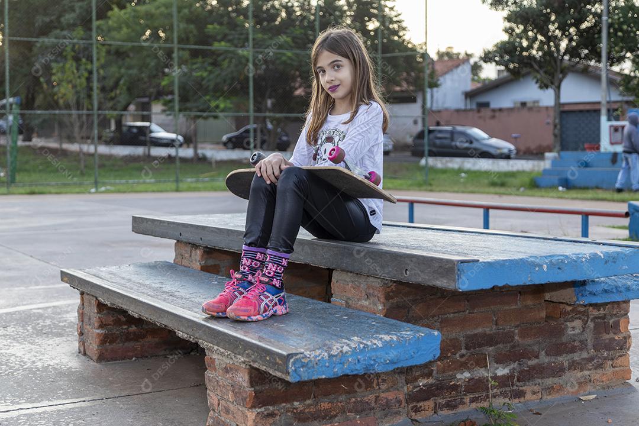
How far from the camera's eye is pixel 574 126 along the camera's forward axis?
113 ft

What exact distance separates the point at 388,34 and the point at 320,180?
67.7ft

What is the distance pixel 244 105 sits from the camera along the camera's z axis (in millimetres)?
25922

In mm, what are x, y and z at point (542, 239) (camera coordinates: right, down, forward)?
(1028, 121, 3746)

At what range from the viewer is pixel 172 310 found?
3.24m

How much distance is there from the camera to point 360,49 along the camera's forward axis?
3.72 m

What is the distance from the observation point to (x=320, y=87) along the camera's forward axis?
3838 millimetres

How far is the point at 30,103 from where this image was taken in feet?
100

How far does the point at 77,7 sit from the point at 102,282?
29.2m

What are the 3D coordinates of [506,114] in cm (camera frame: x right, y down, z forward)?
(884, -466, 3853)

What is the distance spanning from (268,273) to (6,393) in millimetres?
1522

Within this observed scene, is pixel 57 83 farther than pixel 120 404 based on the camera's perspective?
Yes

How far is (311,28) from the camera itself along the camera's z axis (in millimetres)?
24500

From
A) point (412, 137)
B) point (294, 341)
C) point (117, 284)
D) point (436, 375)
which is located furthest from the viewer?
point (412, 137)

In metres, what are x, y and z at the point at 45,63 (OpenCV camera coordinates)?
(-9.14, -5.01, 27.19)

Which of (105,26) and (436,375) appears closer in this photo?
(436,375)

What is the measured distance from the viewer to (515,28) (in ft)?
99.4

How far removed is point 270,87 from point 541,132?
1720cm

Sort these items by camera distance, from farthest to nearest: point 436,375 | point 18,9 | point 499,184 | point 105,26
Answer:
point 105,26, point 18,9, point 499,184, point 436,375

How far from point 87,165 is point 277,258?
2305cm

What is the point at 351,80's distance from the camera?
12.2ft

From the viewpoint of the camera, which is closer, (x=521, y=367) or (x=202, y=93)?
(x=521, y=367)

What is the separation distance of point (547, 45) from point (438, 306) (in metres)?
29.0
